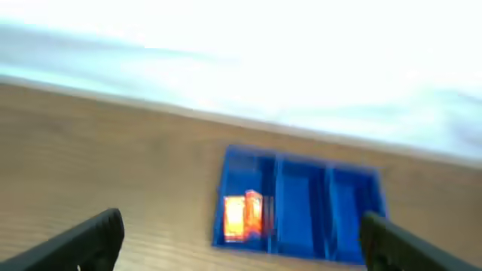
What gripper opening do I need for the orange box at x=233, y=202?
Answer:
0.036 m.
